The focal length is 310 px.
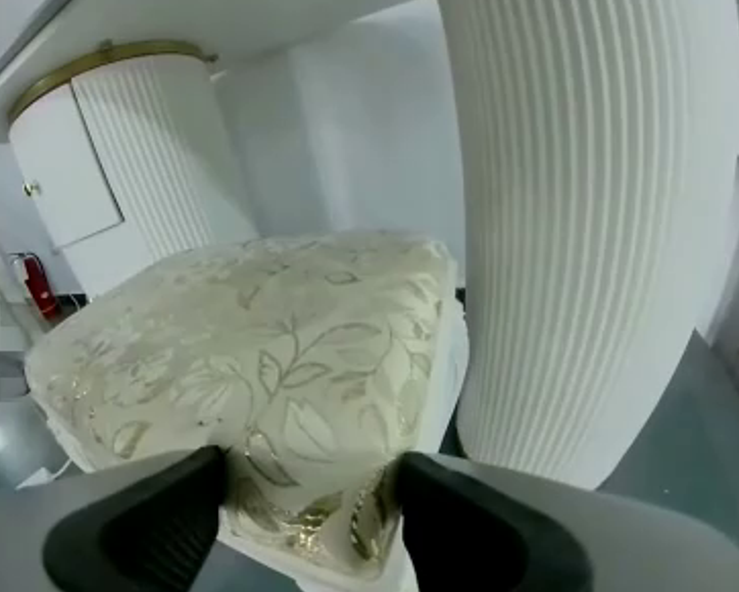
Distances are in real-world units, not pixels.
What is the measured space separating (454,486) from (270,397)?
0.075 m

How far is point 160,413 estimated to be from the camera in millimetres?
116

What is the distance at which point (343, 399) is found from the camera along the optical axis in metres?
0.117

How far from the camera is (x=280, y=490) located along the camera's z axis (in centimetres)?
10.4

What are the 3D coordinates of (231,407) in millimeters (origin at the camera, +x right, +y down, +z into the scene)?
(-56, 47, 115)

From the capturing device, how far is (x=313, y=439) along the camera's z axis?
108 mm

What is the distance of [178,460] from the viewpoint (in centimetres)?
8.8

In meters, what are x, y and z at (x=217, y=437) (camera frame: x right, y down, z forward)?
(-0.060, 0.059, 0.109)

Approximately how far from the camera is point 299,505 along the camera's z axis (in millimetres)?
103

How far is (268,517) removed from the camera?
0.102m

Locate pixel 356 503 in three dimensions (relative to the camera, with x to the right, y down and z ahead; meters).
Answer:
(-0.002, 0.076, 0.102)

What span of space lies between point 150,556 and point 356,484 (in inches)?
2.84

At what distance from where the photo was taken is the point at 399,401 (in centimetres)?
12.0

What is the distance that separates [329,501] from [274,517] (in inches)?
0.96

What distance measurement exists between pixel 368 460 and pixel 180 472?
0.217ft

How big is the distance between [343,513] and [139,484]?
0.072 metres

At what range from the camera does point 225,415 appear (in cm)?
11.4
